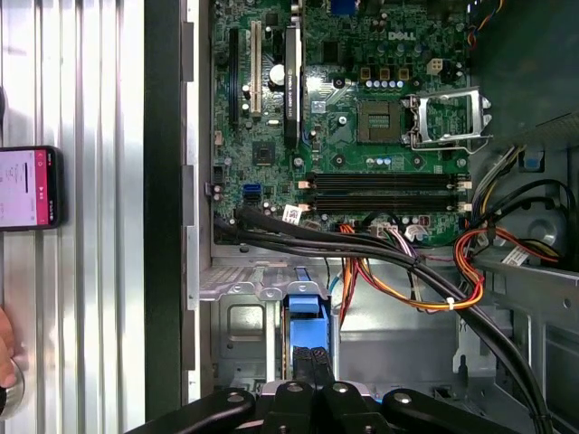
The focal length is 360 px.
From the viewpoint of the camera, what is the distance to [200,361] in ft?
0.628

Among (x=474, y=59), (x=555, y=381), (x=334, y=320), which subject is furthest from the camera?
(x=474, y=59)

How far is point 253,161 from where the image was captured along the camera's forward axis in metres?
0.337

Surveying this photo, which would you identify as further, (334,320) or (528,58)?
(528,58)

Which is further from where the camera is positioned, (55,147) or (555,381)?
(55,147)

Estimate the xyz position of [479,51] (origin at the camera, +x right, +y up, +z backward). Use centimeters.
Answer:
(17.9, 15.9, -33.2)

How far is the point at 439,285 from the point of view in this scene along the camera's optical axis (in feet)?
0.889

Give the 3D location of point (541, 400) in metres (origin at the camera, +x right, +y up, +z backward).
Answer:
(0.161, -0.114, -0.226)

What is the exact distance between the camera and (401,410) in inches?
4.09

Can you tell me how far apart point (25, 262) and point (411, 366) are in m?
0.397

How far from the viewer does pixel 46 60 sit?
35.2 cm

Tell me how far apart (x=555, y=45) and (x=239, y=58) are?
250 millimetres

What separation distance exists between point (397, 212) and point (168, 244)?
224 millimetres

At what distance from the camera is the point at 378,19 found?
1.117ft

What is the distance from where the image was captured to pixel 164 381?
0.180m

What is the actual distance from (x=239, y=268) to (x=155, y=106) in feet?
0.604

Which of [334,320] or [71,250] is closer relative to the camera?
[334,320]

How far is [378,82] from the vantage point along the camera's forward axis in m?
0.335

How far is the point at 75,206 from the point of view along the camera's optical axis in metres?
0.351

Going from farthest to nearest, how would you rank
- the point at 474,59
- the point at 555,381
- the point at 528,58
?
the point at 474,59, the point at 555,381, the point at 528,58

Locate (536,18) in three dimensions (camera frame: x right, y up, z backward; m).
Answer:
(0.181, 0.148, -0.259)

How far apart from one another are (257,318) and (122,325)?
5.25 inches

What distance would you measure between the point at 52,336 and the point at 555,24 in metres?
0.495
